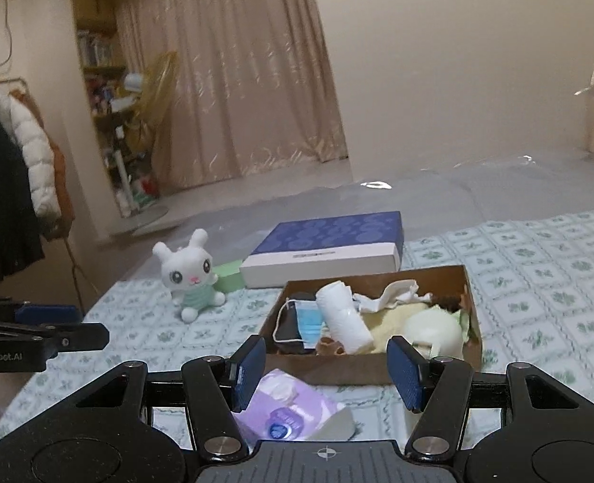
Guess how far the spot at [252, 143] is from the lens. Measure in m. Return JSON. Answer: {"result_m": 2.28}
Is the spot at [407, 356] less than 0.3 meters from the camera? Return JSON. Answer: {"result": true}
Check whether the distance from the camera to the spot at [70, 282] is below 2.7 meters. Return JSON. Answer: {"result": true}
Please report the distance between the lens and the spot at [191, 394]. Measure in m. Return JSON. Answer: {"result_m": 0.08}
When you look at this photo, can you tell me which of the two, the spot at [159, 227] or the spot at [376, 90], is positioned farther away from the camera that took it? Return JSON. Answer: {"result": "spot at [159, 227]"}
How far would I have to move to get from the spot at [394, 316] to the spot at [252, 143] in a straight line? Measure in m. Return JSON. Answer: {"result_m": 1.98}
